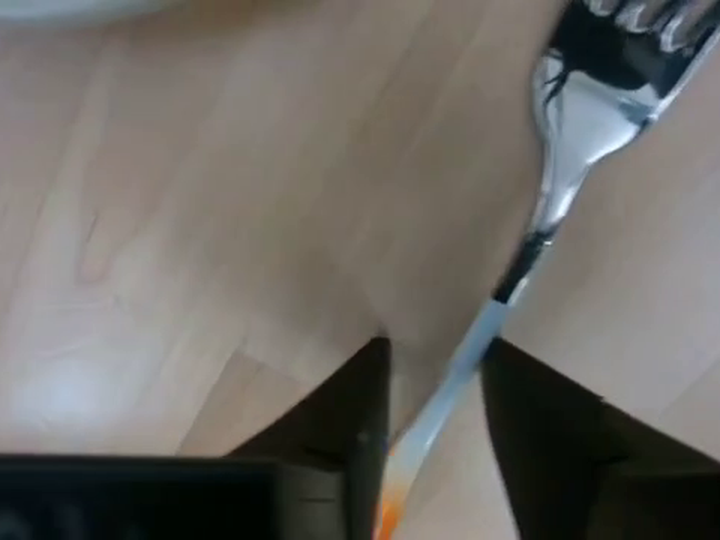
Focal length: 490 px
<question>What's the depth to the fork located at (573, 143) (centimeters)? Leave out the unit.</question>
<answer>8.2</answer>
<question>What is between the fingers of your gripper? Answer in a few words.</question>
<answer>the handle of a fork</answer>
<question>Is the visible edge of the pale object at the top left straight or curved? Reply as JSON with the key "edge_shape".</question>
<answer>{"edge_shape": "curved"}</answer>
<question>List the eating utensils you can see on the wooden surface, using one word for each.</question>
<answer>Fork</answer>
